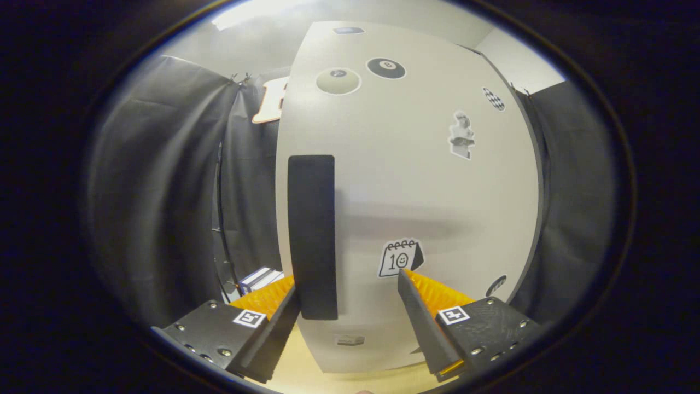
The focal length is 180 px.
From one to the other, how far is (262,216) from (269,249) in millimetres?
163

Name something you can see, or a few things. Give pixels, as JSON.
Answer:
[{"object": "pale wooden tabletop", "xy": [306, 377]}, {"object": "white cabinet door", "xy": [426, 191]}, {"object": "calendar sticker", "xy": [400, 258]}]

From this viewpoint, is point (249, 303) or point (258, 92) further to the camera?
point (258, 92)

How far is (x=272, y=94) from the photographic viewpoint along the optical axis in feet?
2.08

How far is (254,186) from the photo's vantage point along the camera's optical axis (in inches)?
26.65

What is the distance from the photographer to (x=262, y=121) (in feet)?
2.12

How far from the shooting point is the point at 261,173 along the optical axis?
67.2 cm

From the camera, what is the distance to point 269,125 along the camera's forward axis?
2.138 ft

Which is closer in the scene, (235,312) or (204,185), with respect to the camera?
(235,312)

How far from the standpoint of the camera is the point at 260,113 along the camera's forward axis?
0.65m

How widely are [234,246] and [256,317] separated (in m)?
0.83

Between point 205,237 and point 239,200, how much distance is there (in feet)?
0.91

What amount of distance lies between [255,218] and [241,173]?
241mm

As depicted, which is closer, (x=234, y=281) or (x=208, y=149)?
(x=208, y=149)

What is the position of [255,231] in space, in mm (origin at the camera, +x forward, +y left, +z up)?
(687, 433, -135)

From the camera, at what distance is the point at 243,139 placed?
66.4 centimetres

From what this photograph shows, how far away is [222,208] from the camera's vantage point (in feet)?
2.21

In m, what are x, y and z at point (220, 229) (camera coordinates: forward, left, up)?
(0.673, 0.640, -0.139)
